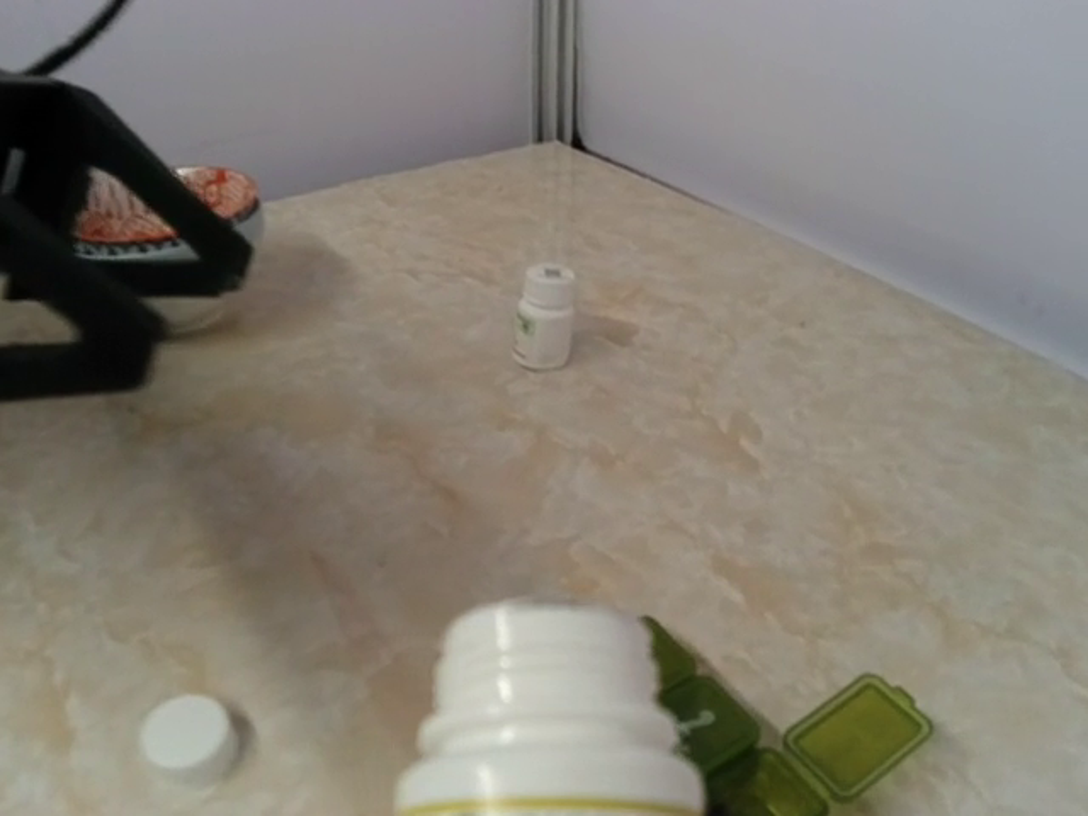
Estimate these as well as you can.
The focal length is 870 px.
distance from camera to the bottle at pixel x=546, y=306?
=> I'd say 17.1 inches.
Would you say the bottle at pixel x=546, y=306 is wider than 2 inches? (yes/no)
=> No
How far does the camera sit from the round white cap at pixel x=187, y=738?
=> Roughly 9.7 inches from the viewpoint.
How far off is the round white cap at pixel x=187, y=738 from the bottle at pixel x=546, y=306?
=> That's roughly 10.5 inches.
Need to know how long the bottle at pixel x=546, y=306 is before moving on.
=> Looks like 2.1 inches.
